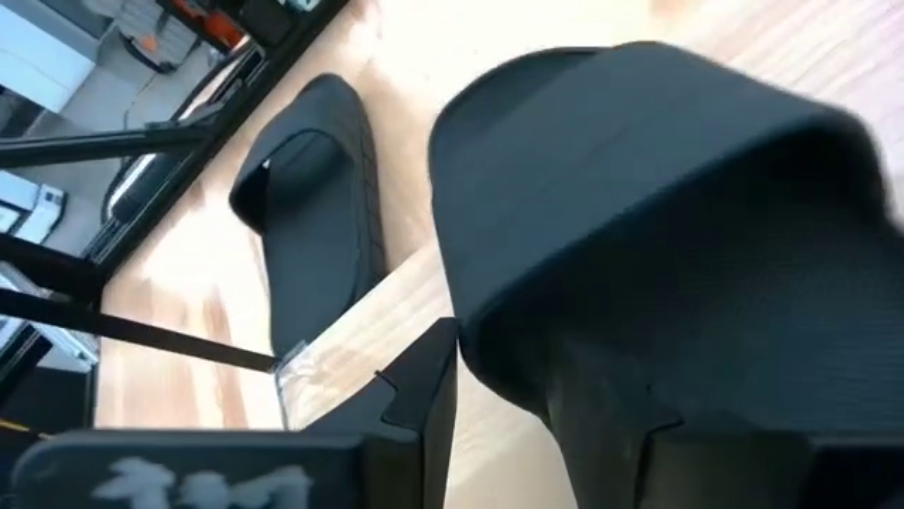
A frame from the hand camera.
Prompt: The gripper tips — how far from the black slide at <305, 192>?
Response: 236 mm away.

